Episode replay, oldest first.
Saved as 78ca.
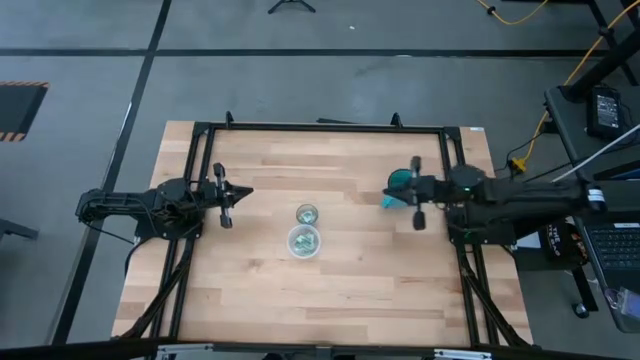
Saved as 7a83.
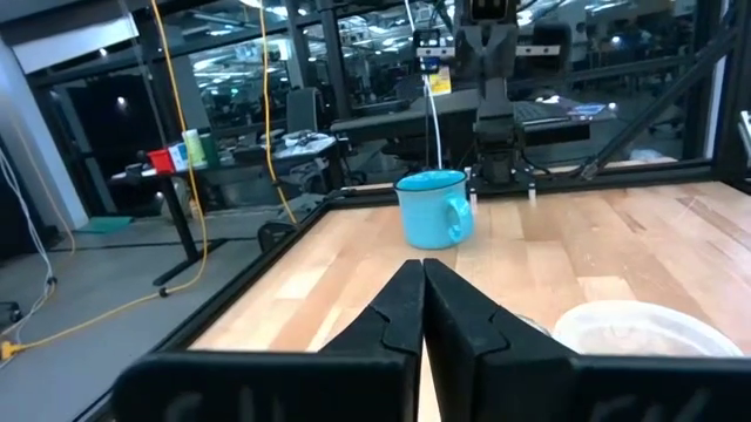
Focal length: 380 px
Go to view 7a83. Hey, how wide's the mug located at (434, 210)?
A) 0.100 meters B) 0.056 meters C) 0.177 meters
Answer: A
